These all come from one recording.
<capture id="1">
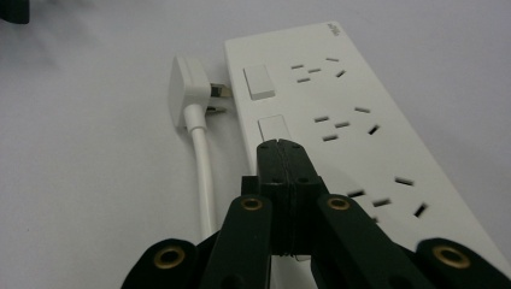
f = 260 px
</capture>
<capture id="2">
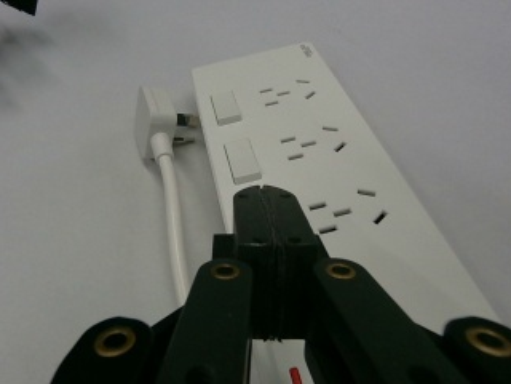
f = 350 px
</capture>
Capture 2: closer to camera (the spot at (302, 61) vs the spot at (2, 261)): the spot at (2, 261)
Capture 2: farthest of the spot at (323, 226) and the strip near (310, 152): the strip near (310, 152)
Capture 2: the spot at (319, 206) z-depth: 6.2 inches
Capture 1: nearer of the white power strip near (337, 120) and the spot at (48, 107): the white power strip near (337, 120)
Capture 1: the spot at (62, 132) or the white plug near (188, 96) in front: the white plug near (188, 96)
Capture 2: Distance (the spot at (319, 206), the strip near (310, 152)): 1.3 inches
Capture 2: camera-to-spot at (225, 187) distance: 6.7 inches
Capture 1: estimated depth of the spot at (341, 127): 5.4 inches
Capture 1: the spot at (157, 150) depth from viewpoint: 6.5 inches
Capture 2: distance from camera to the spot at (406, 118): 8.8 inches
